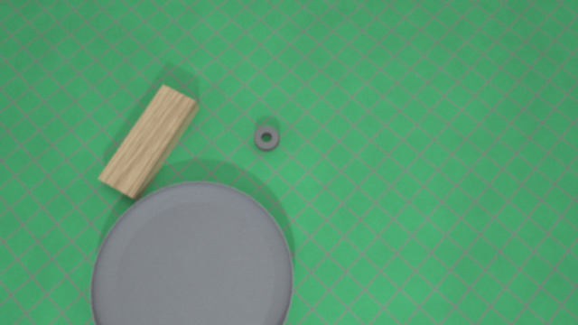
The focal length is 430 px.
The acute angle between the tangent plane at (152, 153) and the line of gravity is 89°.
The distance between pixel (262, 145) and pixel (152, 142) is 3.9 inches.
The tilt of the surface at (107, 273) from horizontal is 22°.
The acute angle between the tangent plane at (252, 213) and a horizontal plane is 22°.
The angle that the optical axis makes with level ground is 73°.
